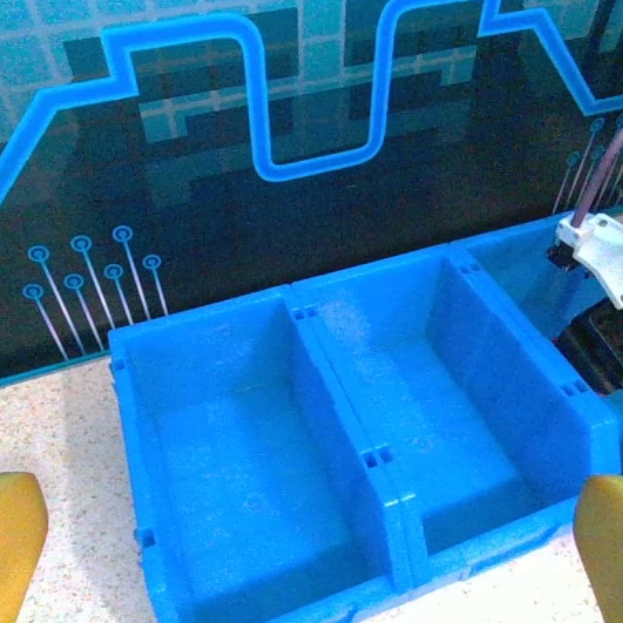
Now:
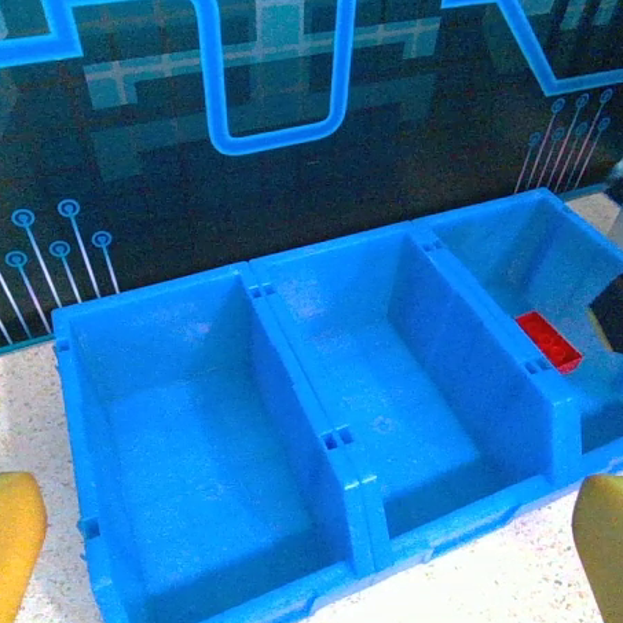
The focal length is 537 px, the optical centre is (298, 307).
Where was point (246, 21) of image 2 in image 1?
[289, 57]
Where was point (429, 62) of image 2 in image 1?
[466, 88]
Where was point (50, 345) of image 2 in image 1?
[103, 362]
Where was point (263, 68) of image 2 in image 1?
[305, 99]
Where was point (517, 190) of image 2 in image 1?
[555, 210]
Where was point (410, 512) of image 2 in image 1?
[449, 529]
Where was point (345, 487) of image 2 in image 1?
[385, 504]
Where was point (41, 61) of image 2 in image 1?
[102, 101]
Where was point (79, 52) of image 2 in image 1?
[135, 92]
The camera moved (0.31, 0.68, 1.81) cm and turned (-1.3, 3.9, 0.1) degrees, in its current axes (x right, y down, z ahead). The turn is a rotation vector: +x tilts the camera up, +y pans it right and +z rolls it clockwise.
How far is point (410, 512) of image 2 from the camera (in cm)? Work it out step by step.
In image 1: (449, 529)
Lens distortion: small
With the camera's turn undone = (449, 529) rotated by (1.3, -3.9, -0.1) degrees = (409, 511)
Disparity in x = 409 − 410 = -1 px, too small to triangulate
Estimated depth ≈ 40.7 cm
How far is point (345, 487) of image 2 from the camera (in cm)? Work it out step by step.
In image 1: (385, 504)
Lens distortion: small
With the camera's turn undone = (385, 504) rotated by (1.3, -3.9, -0.1) degrees = (348, 489)
Disparity in x = 348 − 345 = 3 px, too small to triangulate
Estimated depth ≈ 30.8 cm
